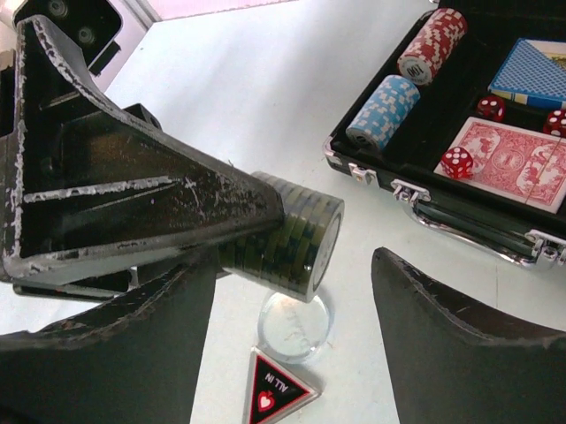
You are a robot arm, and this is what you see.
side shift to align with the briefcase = 160 millimetres right.
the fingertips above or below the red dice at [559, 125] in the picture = Below.
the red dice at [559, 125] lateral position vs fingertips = 203 millimetres right.
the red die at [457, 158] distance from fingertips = 197 millimetres.
